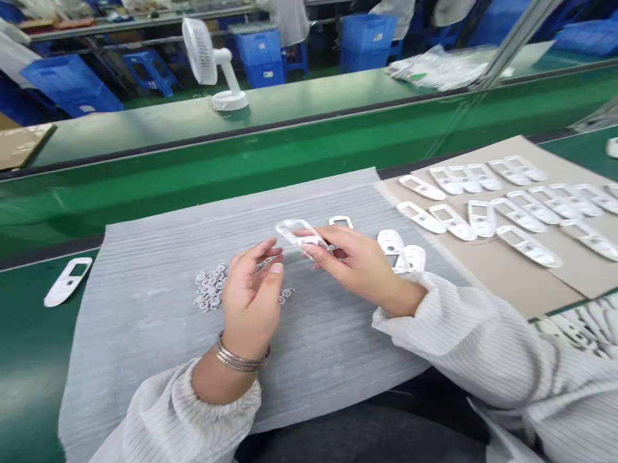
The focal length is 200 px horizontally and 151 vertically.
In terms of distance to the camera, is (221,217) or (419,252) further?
(221,217)

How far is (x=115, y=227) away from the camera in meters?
0.34

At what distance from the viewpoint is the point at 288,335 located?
0.26m

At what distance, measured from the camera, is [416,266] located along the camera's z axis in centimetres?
30.6

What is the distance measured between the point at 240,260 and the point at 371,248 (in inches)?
5.27

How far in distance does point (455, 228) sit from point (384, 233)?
4.70 inches

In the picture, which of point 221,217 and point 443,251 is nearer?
point 443,251

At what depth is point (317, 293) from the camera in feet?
0.94

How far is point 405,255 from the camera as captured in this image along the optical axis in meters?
0.31

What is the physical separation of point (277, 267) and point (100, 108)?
3.64 meters

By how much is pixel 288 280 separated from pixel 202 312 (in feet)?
0.43

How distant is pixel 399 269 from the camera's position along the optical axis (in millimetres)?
298

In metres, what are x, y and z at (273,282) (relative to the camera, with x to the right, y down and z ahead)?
(-0.035, 0.066, 0.196)

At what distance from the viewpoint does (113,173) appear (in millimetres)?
492

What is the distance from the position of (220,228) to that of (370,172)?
325mm

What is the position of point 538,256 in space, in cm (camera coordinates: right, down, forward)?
(34.4, 5.1, 31.0)

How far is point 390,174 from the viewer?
41.7 cm

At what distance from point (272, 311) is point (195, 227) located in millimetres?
262

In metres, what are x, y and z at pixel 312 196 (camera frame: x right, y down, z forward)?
(0.007, -0.092, 0.393)

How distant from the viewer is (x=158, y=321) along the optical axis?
271 millimetres
